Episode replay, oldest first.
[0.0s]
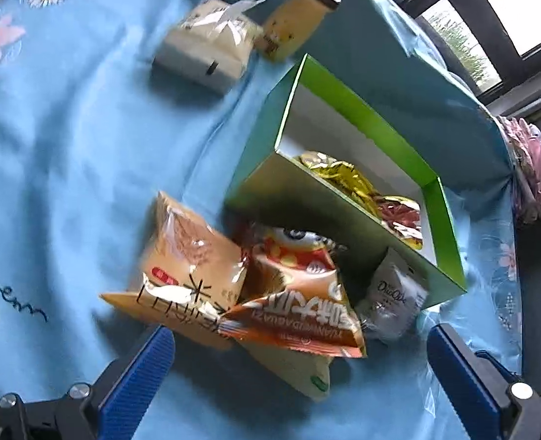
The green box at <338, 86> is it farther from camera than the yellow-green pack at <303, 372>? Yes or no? Yes
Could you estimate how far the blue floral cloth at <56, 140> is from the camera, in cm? 16.6
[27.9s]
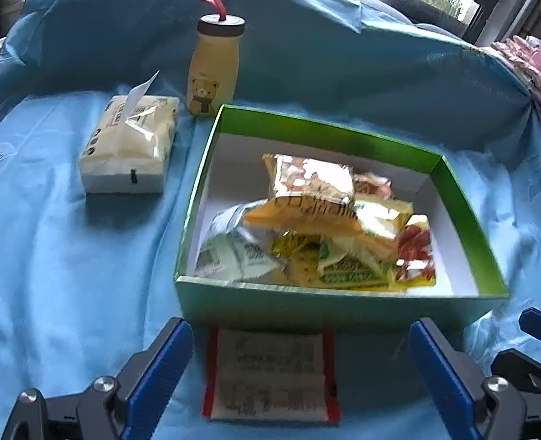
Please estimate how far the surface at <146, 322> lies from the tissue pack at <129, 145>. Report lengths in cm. 15.8
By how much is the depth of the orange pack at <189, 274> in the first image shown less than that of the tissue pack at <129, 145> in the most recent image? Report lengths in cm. 8.9
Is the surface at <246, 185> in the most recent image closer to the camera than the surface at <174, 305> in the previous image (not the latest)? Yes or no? No
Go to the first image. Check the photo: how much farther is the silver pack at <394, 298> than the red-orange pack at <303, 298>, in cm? 7.0
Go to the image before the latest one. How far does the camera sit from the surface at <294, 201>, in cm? 22.0
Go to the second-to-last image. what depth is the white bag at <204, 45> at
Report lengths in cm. 25.4
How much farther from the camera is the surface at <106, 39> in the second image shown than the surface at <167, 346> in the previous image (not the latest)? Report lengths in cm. 29.9
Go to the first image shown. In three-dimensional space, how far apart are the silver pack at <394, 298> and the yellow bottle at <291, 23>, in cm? 37.8
